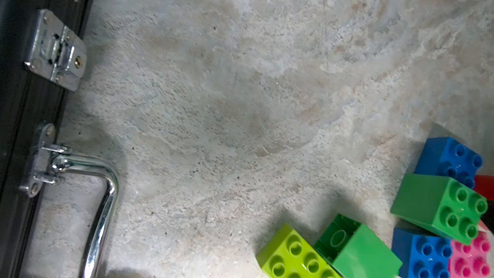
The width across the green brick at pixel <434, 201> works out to 0.034 meters.
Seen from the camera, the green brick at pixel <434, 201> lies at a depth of 0.166 meters.
